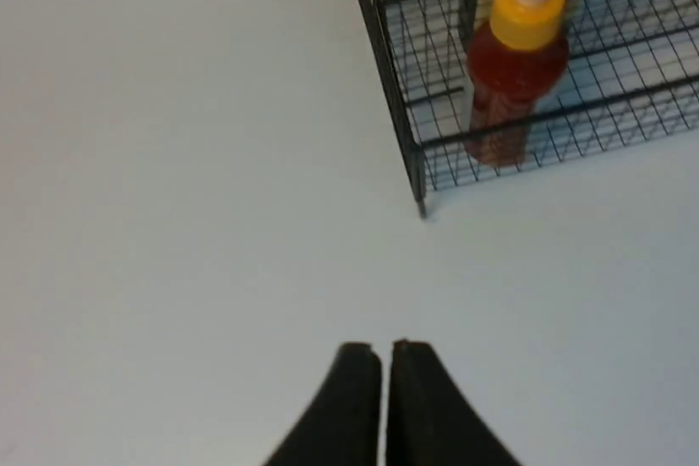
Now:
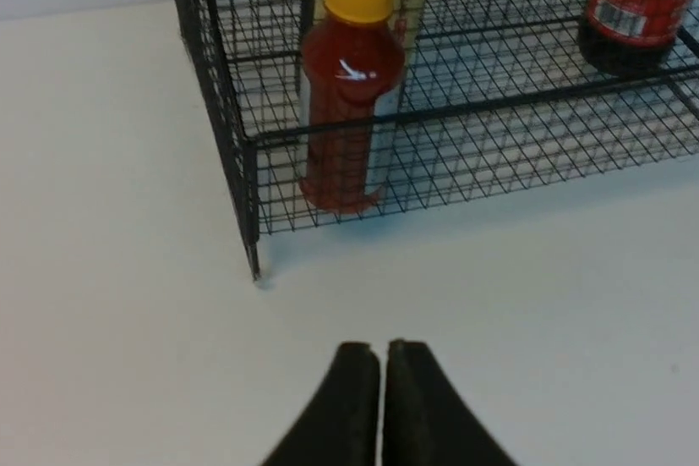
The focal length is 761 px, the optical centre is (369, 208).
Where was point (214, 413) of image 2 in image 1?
hidden
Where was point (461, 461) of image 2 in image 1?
on the gripper
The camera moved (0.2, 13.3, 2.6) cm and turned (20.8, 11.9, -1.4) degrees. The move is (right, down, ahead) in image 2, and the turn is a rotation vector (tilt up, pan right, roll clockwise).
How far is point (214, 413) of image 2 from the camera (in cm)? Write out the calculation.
Match in image 1: hidden, so can't triangulate
Estimated depth ≈ 38.4 cm
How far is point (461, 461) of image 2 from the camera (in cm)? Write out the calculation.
Match in image 1: it moves with the camera, so can't triangulate
Estimated depth ≈ 8.1 cm
